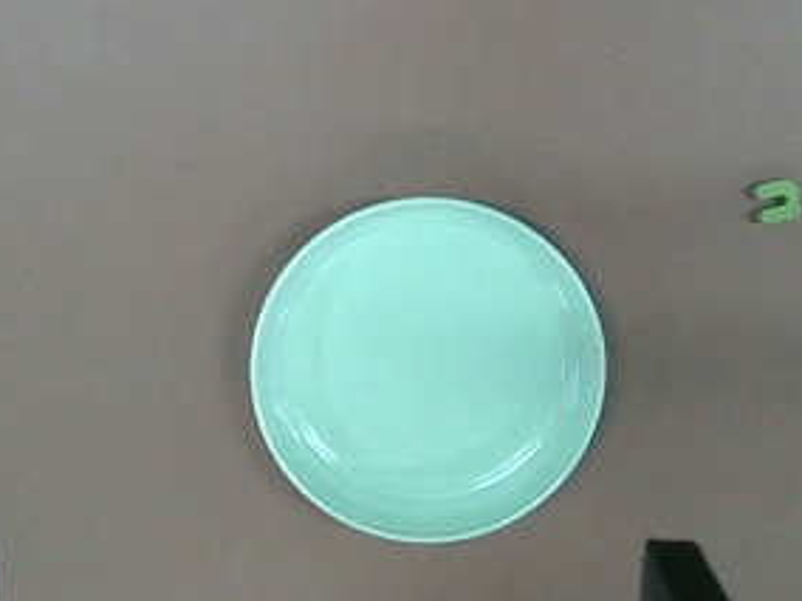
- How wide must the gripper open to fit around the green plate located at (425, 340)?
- 197mm
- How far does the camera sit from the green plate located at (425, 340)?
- 633mm
